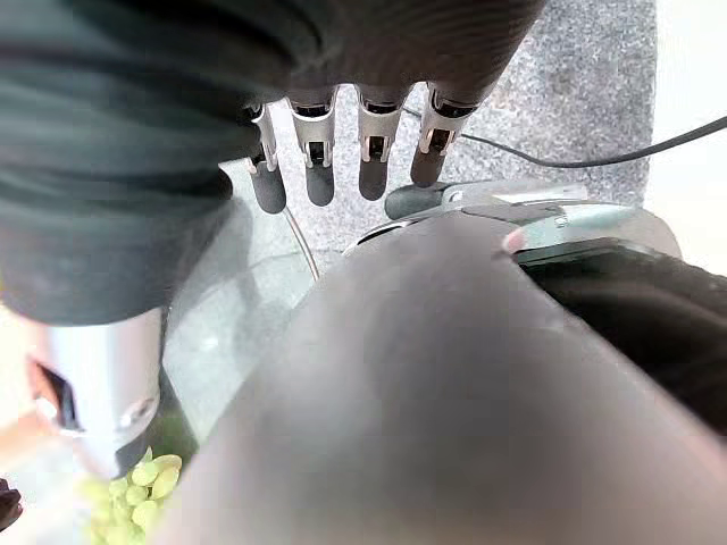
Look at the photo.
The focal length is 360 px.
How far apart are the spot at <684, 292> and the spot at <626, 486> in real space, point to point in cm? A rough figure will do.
7 cm.
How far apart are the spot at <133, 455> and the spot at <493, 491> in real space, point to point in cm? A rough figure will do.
12 cm.
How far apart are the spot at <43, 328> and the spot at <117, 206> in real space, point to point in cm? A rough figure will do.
4 cm.
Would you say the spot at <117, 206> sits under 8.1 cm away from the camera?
Yes.
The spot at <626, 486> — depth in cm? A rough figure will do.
5 cm.
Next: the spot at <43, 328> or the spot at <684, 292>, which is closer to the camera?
The spot at <43, 328>.
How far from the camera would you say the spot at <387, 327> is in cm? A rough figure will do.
10 cm.
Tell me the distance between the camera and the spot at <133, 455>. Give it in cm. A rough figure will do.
12 cm.
